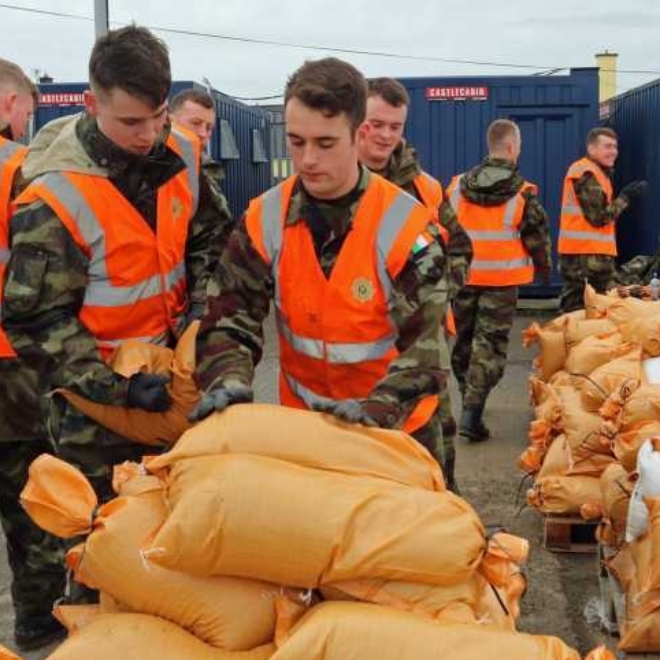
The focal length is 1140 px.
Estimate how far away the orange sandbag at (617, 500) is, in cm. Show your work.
Endpoints: (620, 464), (606, 544)
Real size ≈ 30.7 cm
Apparent size = sqrt((620 - 606)^2 + (544 - 464)^2) = 81 px
Distance = focal length * real size / apparent size = 1140 * 30.7 / 81 = 432.1 cm
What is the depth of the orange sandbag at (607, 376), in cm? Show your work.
Endpoints: (581, 399), (642, 355)
Real size ≈ 33.7 cm
Apparent size = sqrt((642 - 581)^2 + (399 - 355)^2) = 75 px
Distance = focal length * real size / apparent size = 1140 * 33.7 / 75 = 512.2 cm
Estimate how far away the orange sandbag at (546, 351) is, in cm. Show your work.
Endpoints: (547, 323), (547, 380)
Real size ≈ 34.1 cm
Apparent size = 380 - 323 = 57 px
Distance = focal length * real size / apparent size = 1140 * 34.1 / 57 = 682.0 cm
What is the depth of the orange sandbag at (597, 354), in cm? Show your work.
Endpoints: (564, 368), (621, 336)
Real size ≈ 33.9 cm
Apparent size = sqrt((621 - 564)^2 + (368 - 336)^2) = 65 px
Distance = focal length * real size / apparent size = 1140 * 33.9 / 65 = 594.6 cm
